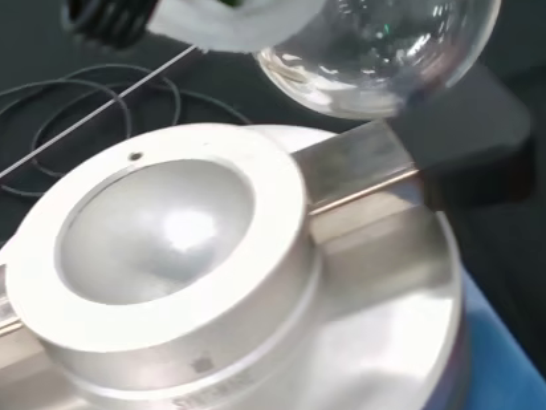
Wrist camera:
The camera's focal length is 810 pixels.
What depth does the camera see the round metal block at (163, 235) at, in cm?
21.6 cm
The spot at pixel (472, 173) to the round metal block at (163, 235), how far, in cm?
8.1 cm
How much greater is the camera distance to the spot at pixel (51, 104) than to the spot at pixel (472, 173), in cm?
31.8 cm
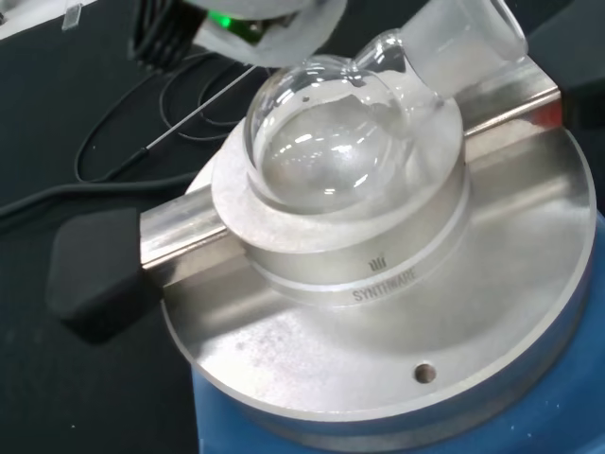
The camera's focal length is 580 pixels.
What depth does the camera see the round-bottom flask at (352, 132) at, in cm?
16.6 cm
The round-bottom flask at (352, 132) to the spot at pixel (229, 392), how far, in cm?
8.2 cm
